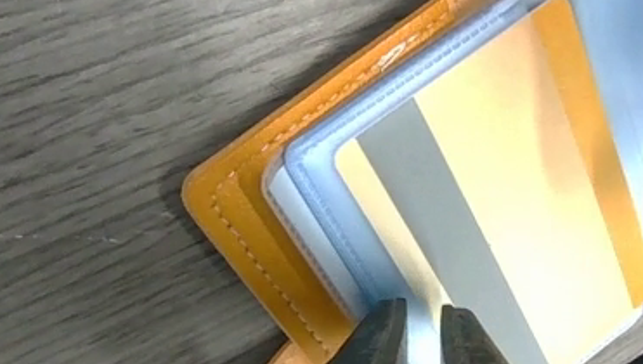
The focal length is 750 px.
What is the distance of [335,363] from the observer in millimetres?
108

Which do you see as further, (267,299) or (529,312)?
(529,312)

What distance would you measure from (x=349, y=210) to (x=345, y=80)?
23mm

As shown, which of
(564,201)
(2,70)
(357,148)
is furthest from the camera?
(564,201)

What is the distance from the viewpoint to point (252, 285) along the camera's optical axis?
13.7 centimetres

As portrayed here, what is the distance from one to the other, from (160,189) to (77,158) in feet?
0.046

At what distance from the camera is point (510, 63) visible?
0.143m

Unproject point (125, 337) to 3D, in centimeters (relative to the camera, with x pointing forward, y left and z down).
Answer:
(13.5, 3.3, 2.7)

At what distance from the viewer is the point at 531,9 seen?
0.466ft

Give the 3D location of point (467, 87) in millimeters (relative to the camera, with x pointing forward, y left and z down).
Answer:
(140, -28, -18)

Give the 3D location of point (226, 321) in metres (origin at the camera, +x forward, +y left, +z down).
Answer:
(0.142, 0.017, 0.026)

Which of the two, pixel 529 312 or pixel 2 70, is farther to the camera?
pixel 529 312

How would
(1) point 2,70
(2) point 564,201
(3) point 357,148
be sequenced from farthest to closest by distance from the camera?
(2) point 564,201 > (3) point 357,148 > (1) point 2,70

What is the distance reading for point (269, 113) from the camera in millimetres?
133

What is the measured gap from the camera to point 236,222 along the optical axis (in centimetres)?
13.2

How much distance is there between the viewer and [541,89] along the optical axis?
148 millimetres

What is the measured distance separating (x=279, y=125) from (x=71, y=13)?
0.036 meters

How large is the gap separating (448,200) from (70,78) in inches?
2.76

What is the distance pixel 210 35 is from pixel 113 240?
37mm

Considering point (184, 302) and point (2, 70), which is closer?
point (2, 70)

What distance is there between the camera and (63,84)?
118 mm

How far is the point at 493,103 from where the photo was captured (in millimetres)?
144
